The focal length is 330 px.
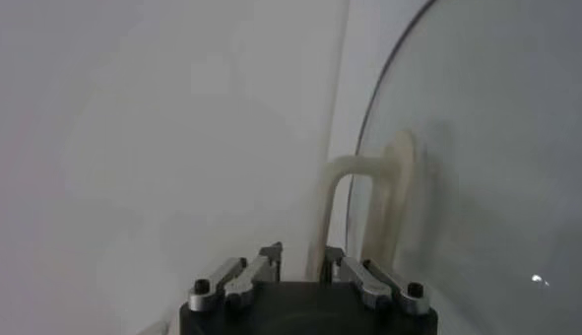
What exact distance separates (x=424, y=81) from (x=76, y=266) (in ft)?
1.806

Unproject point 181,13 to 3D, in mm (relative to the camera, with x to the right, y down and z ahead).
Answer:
(-135, -189, 396)

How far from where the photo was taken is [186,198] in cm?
47.4

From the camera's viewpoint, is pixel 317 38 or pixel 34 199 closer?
pixel 317 38

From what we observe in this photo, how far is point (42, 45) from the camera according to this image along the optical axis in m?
0.393

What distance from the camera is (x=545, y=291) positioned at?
4.43 inches

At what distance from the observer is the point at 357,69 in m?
0.342

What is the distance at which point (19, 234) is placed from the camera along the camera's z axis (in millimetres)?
468

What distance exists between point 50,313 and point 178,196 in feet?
1.003

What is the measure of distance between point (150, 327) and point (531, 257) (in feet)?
1.764

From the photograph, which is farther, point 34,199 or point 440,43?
point 34,199

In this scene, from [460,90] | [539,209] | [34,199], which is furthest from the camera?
[34,199]

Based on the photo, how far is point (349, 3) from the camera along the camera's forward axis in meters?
0.394

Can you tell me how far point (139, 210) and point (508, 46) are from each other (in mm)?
475

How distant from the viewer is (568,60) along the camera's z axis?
11.1cm

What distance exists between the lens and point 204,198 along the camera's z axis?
1.562 feet

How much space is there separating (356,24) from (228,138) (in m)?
0.218

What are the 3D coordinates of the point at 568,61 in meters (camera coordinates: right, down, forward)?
(0.094, -0.036, 0.111)

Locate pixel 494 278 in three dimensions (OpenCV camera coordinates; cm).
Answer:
(8.5, 4.6, 13.5)

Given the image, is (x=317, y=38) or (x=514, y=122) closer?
(x=514, y=122)

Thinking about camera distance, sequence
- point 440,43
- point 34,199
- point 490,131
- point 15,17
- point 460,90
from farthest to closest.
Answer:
point 34,199 → point 15,17 → point 440,43 → point 460,90 → point 490,131

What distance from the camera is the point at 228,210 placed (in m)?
0.485

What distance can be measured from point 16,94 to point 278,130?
340 millimetres
